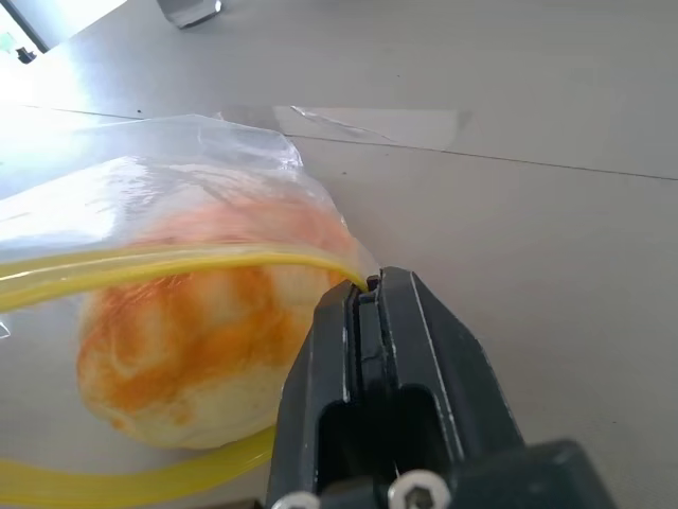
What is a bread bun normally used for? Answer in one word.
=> Eating
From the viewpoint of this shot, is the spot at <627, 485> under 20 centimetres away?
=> yes
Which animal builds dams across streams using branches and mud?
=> The beaver
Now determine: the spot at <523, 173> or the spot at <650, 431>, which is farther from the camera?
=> the spot at <523, 173>
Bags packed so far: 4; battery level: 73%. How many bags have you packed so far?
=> I have packed 4 bags so far.
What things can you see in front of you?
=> A bread bun, a clear yellow-edged bag, a pale surface
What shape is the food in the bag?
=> It is roughly round, like a slightly flattened ball.
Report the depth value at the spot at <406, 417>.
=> 6.1 centimetres
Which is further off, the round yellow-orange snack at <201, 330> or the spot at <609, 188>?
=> the spot at <609, 188>
